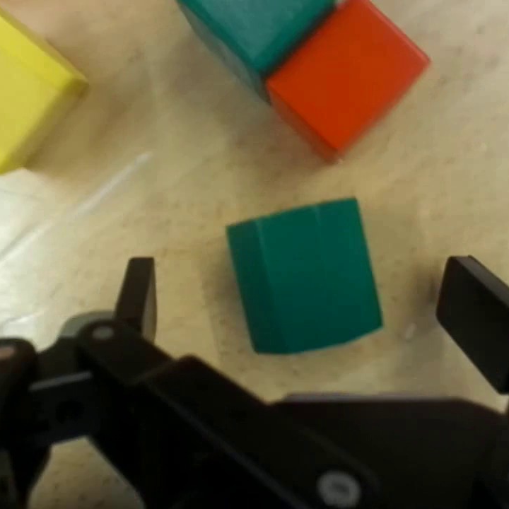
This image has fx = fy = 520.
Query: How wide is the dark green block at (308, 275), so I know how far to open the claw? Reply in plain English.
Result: That'd be about 4.1 cm.
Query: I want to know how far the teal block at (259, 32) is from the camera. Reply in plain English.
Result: Somewhere near 12.6 cm.
